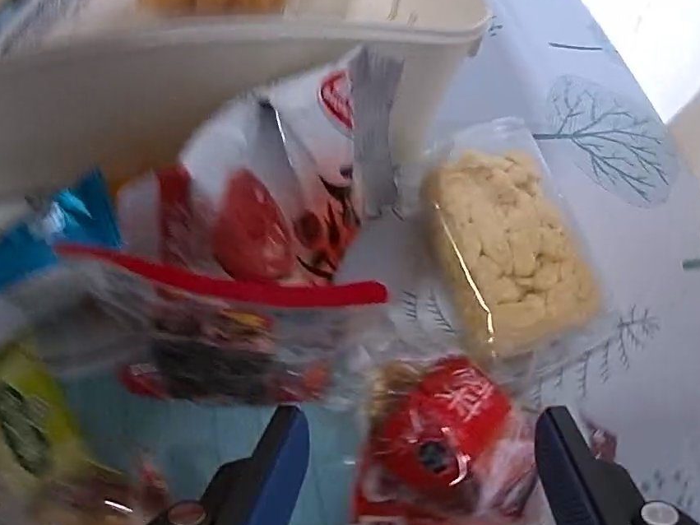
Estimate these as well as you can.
Operator: How long is the pale fluffy snack at (522, 281) (mm)? Leave out the unit.
Robot: 83
Operator: Give me the depth of the pale fluffy snack at (522, 281). (in mm) Leave out the unit.
Robot: 188
Operator: Give me the direct distance from the pale fluffy snack at (522, 281) to the white plastic bin at (10, 125). (in mm) Leave out the unit.
Robot: 208
